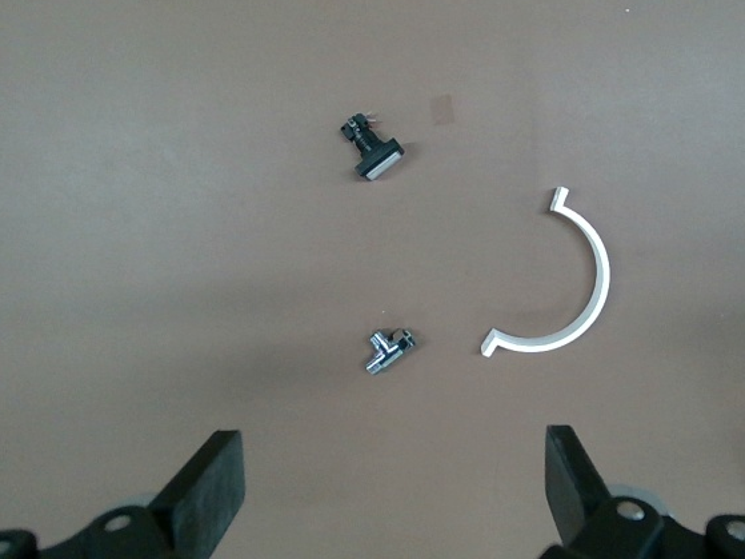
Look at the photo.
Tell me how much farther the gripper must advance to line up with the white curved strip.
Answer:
15.0 in from the fingertips.
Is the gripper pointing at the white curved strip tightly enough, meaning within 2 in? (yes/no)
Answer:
no
